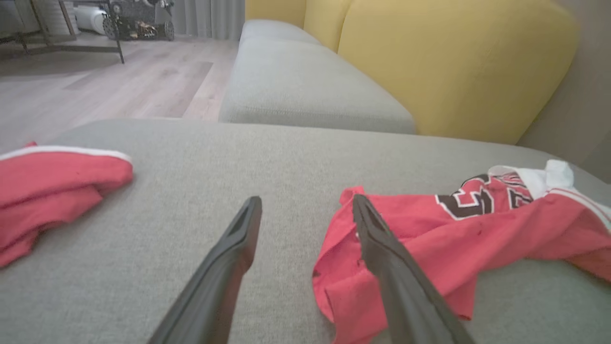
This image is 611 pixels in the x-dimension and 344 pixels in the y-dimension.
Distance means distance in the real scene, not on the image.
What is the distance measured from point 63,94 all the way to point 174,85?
575mm

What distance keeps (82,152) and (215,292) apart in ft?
0.844

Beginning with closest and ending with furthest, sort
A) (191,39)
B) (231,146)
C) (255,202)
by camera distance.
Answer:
(255,202) → (231,146) → (191,39)

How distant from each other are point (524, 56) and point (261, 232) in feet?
2.418

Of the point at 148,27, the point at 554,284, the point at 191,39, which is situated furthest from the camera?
the point at 191,39

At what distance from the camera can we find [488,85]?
572 mm

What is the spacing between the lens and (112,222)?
0.664 ft

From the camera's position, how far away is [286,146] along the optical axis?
0.346m

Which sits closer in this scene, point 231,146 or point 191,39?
point 231,146

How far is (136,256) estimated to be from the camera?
18.1 centimetres

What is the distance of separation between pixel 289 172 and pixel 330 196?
60 mm

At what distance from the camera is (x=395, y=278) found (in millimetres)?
67

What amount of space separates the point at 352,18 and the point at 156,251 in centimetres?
150.4

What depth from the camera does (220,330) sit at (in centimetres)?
6.1

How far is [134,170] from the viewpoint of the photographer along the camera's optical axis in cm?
26.2

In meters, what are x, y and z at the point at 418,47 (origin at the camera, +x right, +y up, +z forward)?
(0.369, 0.443, 0.748)

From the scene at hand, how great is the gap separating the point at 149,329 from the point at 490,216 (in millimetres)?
282

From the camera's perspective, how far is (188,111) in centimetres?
125.3

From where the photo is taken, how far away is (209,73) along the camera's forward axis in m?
1.846

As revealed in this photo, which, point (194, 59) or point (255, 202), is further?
point (194, 59)

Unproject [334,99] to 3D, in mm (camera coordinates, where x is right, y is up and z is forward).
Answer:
(81, 229, 641)

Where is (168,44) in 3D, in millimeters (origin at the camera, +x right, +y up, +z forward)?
(-1520, 1530, 2513)

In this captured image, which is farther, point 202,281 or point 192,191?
point 192,191
